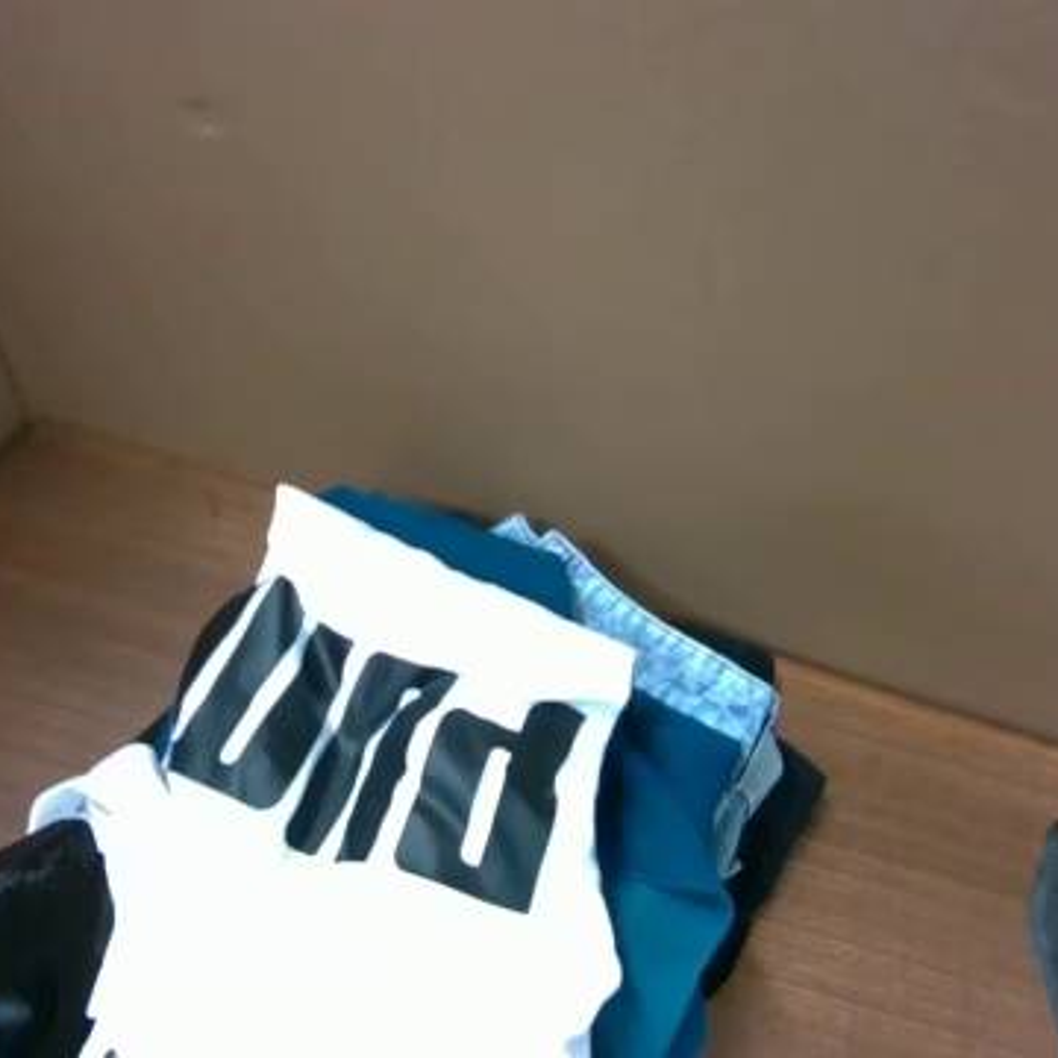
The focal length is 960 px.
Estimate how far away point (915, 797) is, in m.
0.50
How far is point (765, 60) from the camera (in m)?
0.32
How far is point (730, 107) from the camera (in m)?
0.33
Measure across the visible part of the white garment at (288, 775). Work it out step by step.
True size: about 18.6 cm
Edge pixels: (94, 767), (594, 790)
Apparent size = sqrt((594 - 94)^2 + (790 - 767)^2) = 501 px
